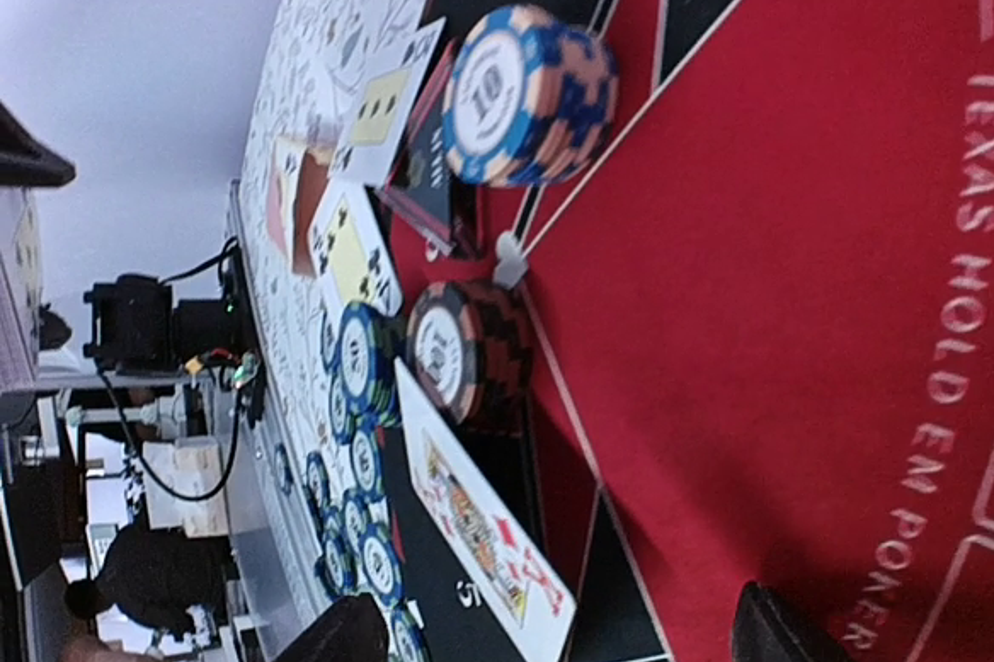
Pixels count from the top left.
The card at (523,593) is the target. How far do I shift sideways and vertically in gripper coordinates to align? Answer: Move the gripper 0.007 meters to the left and 0.030 meters down.
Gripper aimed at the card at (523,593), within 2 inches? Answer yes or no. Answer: yes
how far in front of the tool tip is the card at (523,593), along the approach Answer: Around 0.031 meters to go.
